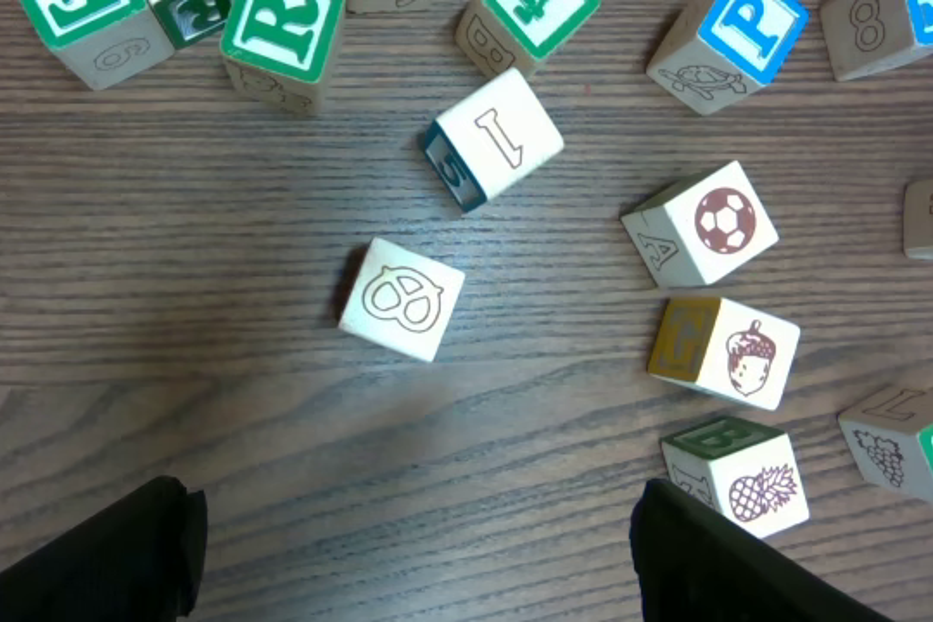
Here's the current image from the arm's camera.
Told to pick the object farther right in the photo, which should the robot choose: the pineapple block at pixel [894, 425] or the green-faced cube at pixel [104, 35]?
The pineapple block
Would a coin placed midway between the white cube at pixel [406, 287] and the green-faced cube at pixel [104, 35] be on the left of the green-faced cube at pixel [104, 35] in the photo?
No
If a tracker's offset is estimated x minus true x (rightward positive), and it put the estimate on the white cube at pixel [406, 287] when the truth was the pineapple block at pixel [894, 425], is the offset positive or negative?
Negative
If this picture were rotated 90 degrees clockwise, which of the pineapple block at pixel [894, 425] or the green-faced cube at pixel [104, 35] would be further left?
The pineapple block
